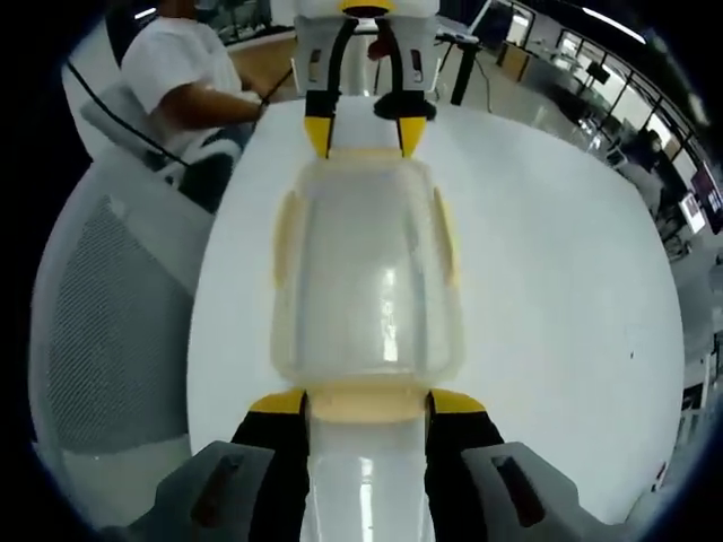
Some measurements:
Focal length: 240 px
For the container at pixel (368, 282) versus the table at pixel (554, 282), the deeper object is the table.
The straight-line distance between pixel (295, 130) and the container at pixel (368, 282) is 27.9cm.
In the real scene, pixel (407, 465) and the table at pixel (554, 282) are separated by 25.2cm, point to point.
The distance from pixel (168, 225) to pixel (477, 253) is 33.1cm.
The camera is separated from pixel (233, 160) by 40.9cm.
